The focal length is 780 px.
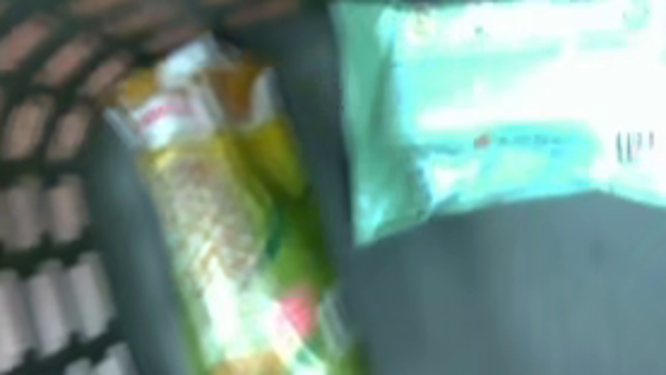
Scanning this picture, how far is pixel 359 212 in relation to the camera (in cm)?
28.4

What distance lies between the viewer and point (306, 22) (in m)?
0.294

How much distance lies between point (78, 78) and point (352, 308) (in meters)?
0.124

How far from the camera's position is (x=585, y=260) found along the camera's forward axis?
0.283 m

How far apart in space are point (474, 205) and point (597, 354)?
0.244 feet

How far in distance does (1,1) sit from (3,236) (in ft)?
0.256

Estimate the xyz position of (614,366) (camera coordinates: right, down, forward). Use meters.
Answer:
(0.106, 0.068, 0.282)

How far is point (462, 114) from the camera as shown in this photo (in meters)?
0.268

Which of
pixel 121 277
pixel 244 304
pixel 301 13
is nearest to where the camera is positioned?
pixel 244 304

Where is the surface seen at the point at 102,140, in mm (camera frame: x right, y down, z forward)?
(-84, -17, 313)

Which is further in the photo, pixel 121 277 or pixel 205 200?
pixel 121 277

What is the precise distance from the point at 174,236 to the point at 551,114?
132 millimetres

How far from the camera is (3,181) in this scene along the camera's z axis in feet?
0.890

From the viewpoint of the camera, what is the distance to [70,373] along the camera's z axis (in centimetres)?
27.9

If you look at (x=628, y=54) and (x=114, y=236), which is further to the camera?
(x=114, y=236)

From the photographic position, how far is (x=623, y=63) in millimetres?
259

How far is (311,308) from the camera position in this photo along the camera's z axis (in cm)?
26.3

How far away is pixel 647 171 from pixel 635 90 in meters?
0.029

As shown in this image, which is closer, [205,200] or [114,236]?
[205,200]

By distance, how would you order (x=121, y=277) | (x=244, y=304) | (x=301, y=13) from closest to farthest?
1. (x=244, y=304)
2. (x=301, y=13)
3. (x=121, y=277)

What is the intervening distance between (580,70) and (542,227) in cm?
6.1

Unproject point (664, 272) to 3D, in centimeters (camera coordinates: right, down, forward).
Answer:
(12.4, 3.2, 27.7)

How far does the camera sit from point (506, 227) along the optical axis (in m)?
0.289
